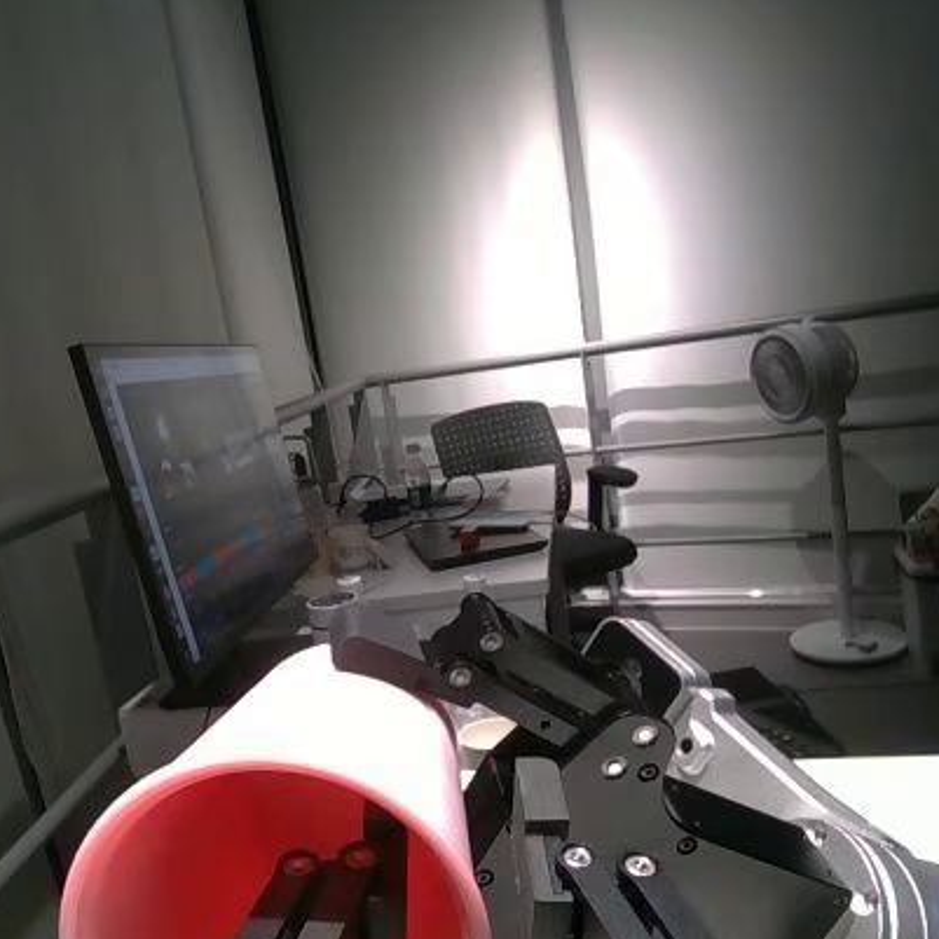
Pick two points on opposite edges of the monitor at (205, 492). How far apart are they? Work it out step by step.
Actual size ≈ 35.9 cm
Endpoints: (161, 347), (248, 629)
Apparent size = √((248 − 161)² + (629 − 347)²) = 295 px
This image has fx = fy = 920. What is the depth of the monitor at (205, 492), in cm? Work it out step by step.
Distance = focal length × actual size ÷ apparent size = 920 × 35.9 ÷ 295 = 112.0 cm
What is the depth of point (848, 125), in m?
2.530
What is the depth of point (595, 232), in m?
2.789
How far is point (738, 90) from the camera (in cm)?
257.3
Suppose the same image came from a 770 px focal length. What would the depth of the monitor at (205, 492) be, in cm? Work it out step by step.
Distance = focal length × actual size ÷ apparent size = 770 × 35.9 ÷ 295 = 93.7 cm
